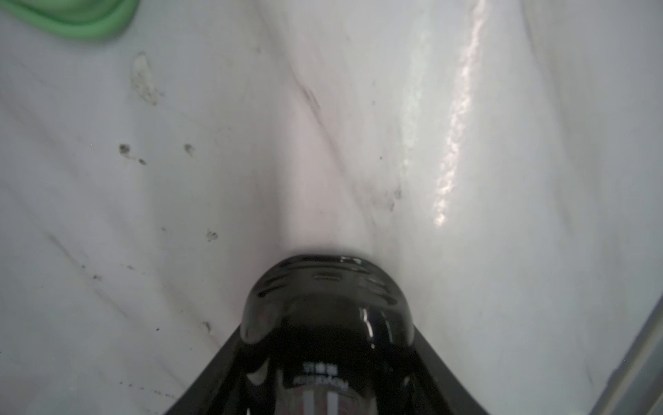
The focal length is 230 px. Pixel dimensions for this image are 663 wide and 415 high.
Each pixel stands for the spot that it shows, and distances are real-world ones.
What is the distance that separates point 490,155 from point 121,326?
16.8 centimetres

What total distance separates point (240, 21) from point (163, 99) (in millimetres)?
34

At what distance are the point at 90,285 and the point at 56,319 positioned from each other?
32 millimetres

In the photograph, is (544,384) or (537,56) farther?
(544,384)

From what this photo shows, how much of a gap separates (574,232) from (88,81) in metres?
0.166

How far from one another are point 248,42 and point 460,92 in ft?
0.207

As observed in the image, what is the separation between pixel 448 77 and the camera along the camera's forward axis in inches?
2.61

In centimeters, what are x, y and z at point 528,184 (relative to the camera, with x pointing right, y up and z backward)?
(6.4, 0.5, -7.4)

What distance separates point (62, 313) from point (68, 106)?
0.094m

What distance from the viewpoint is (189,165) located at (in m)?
0.081

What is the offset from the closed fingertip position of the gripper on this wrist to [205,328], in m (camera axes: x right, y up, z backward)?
(-0.056, -0.003, -0.010)

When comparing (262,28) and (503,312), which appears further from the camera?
(503,312)

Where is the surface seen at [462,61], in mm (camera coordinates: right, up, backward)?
(37, 37, -65)

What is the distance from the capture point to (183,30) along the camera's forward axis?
68 mm

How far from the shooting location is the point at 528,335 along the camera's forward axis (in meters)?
0.094

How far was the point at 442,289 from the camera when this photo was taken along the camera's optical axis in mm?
89

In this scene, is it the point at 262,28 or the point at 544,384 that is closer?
the point at 262,28

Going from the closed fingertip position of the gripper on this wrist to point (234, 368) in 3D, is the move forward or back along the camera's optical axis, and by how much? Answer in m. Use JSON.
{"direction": "back", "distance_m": 0.033}

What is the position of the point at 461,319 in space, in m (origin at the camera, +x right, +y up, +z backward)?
(0.053, -0.044, -0.093)

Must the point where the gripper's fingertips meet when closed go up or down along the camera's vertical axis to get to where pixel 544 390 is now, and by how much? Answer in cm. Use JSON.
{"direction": "down", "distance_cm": 2.8}

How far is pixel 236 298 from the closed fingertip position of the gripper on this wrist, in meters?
0.041

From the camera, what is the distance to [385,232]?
0.083m

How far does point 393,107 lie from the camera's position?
70mm

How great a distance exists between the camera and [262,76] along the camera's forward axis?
70mm

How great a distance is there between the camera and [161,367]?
0.117 m
